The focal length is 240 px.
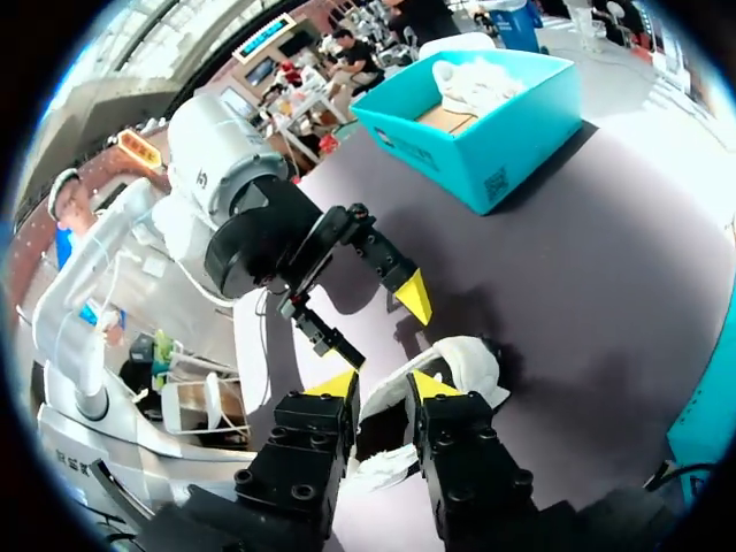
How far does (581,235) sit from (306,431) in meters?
0.345

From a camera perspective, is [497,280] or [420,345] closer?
[497,280]

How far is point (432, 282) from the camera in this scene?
1.090ft

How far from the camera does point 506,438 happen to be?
202 mm

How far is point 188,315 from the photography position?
2.313 feet

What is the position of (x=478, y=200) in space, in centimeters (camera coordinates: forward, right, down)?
(29.8, 12.8, -11.1)

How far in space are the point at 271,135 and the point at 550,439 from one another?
269.7 centimetres

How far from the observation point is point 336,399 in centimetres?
8.5

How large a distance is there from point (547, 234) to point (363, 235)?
24.7cm

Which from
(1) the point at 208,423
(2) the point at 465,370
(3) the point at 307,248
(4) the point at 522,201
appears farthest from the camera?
(1) the point at 208,423

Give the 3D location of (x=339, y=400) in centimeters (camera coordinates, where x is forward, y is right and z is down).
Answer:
(8.4, -1.7, 4.5)

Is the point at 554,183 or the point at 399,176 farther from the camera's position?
the point at 399,176

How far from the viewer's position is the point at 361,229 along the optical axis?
16.8cm

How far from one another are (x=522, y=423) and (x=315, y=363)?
1.087 feet

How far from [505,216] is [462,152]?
0.412 feet

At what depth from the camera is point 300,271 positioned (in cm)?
20.3

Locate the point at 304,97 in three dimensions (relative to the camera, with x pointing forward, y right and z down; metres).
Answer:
(1.849, -0.822, -1.909)

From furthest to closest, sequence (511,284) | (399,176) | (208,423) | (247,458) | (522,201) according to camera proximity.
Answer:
(208,423)
(247,458)
(399,176)
(522,201)
(511,284)

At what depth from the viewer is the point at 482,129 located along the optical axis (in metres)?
0.211

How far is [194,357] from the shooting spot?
4.828ft

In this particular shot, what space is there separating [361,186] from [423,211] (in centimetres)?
19.9

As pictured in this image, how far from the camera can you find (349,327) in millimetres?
382

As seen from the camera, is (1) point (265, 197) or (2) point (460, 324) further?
(2) point (460, 324)
